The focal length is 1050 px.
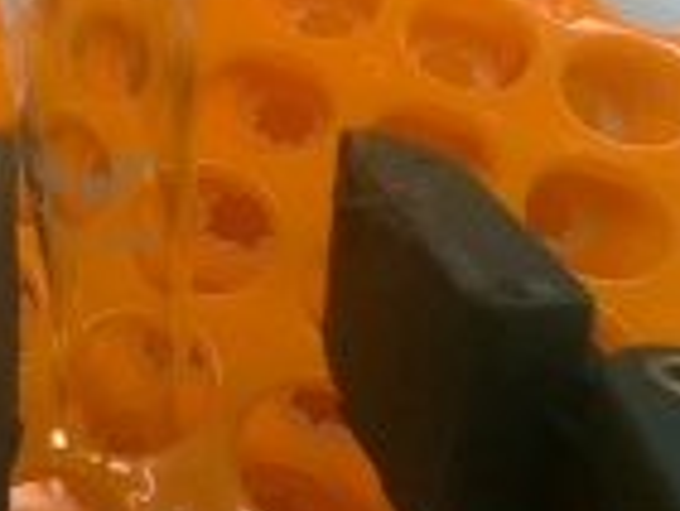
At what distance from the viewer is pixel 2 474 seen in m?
0.078

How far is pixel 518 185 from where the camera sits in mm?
145

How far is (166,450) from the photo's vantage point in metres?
0.117

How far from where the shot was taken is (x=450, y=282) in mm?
78

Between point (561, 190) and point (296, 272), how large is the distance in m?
0.038

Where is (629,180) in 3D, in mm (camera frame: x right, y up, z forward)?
(36, 10, 148)

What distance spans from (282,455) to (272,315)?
0.056ft

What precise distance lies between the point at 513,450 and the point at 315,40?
3.38 inches

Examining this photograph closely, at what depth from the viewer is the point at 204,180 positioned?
13.8 cm

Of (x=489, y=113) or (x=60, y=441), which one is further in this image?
(x=489, y=113)

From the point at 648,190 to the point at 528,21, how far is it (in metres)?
0.031

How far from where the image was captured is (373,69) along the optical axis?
0.494 ft

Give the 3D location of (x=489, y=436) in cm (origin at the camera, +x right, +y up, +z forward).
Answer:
(1.0, -1.3, 7.9)

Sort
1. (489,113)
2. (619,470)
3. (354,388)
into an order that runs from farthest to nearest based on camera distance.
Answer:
1. (489,113)
2. (354,388)
3. (619,470)

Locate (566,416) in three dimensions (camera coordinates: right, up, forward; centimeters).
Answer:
(1.5, -1.1, 8.0)

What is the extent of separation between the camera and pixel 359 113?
14.7cm

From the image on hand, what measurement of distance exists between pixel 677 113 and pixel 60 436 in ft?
0.314

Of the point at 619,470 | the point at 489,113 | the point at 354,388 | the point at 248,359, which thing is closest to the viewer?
the point at 619,470

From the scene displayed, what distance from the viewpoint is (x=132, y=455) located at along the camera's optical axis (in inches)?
4.55

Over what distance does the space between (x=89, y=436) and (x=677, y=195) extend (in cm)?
8.3

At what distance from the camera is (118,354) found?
0.110 metres

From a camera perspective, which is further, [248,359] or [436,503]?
[248,359]

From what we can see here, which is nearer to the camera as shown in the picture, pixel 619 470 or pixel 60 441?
pixel 619 470
